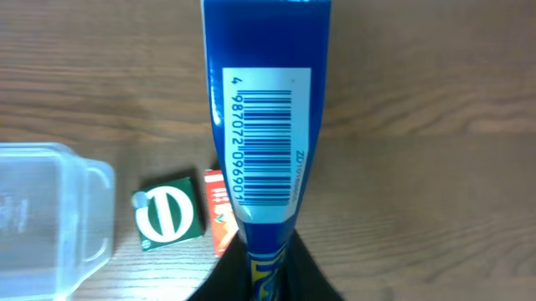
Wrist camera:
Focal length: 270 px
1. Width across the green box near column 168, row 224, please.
2.4in.
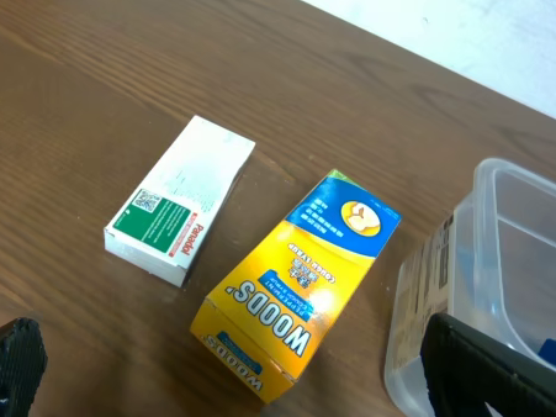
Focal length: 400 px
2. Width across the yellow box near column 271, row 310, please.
2.1in.
